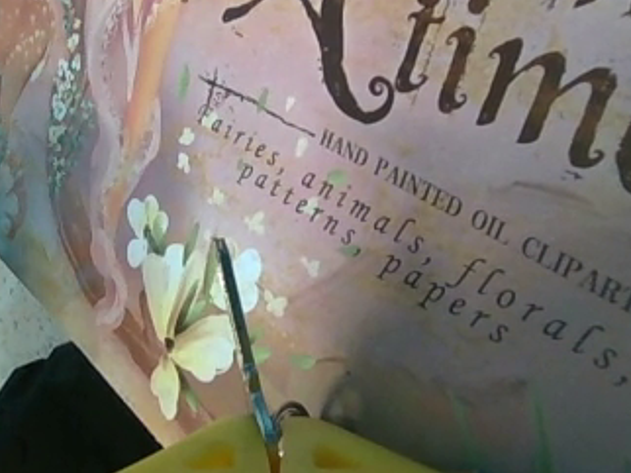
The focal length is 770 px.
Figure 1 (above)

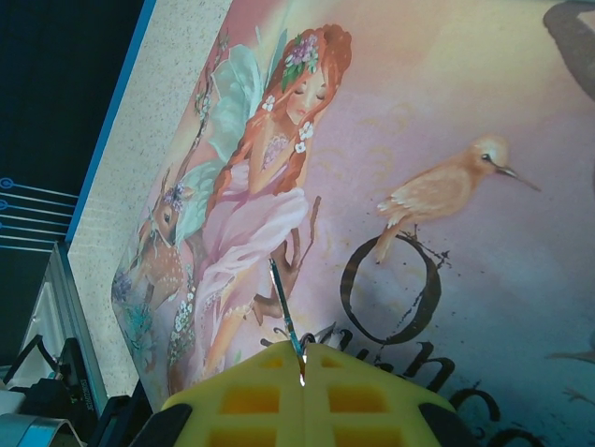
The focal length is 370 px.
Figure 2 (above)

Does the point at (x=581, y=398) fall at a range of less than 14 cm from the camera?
Yes
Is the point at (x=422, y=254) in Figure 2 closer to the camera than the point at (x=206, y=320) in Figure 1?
Yes
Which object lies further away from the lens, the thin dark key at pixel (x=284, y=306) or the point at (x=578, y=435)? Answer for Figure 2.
The thin dark key at pixel (x=284, y=306)
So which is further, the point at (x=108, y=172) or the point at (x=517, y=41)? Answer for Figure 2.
The point at (x=108, y=172)
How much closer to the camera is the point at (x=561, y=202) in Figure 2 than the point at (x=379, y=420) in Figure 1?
3.1 cm
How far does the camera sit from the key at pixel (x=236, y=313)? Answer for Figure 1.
11.1 cm
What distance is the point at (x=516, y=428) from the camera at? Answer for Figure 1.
8.4 cm
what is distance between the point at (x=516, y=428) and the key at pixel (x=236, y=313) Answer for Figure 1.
4.3 cm
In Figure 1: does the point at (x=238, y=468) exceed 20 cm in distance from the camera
No
